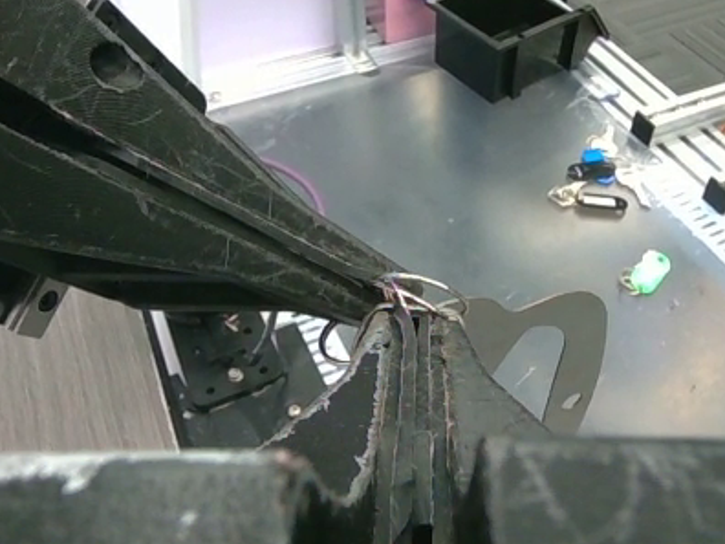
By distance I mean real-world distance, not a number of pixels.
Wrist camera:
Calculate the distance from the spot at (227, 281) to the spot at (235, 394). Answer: roughly 40.2cm
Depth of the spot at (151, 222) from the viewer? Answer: roughly 14.0cm
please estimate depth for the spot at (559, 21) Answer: roughly 73.5cm
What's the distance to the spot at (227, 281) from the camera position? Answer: roughly 15.3cm
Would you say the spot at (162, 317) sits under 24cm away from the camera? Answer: no
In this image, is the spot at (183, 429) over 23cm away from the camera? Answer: yes
